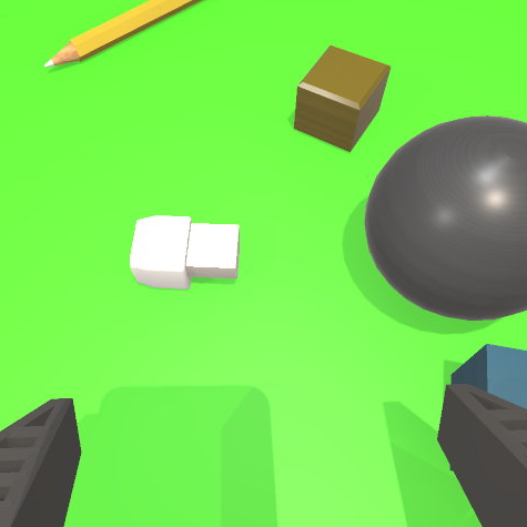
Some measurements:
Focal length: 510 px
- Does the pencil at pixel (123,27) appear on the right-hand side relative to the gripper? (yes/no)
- no
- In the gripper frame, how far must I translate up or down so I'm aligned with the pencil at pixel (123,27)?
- 9 centimetres up
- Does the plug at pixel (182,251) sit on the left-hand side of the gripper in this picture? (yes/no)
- yes
